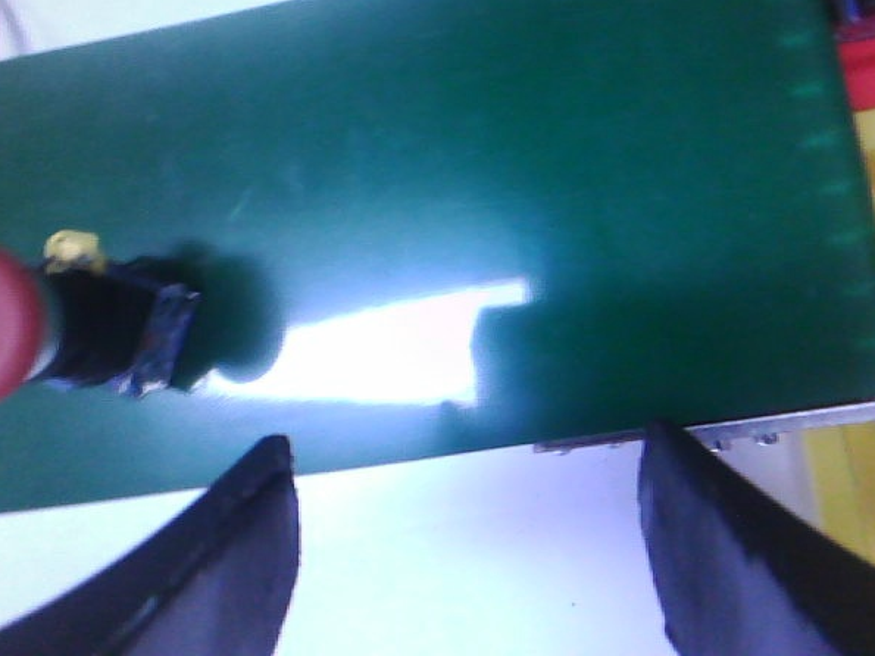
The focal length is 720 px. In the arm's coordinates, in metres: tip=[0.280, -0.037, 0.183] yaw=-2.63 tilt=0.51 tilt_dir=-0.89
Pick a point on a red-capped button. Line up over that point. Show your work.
Red-capped button: pixel (19, 309)
Where the gripper would land: (509, 441)
Error right in the picture ≈ -0.102 m
Error up in the picture ≈ 0.034 m
Picture right, in the arm's axes = (cos(yaw), sin(yaw)) = (cos(-2.63), sin(-2.63)) = (-0.872, -0.490)
Picture up, in the arm's axes = (-sin(yaw), cos(yaw)) = (0.490, -0.872)
Move = error right × picture right + error up × picture up = -0.102 × (-0.872, -0.490) + 0.034 × (0.490, -0.872) = (0.106, 0.020) m
New position = tip + move = (0.280, -0.037) + (0.106, 0.020) = (0.386, -0.017) m
Length of the move = √(0.106² + 0.020²) = 0.108 m
Lined up already (within 0.02 m)? 0.108 ≥ 0.02, so no
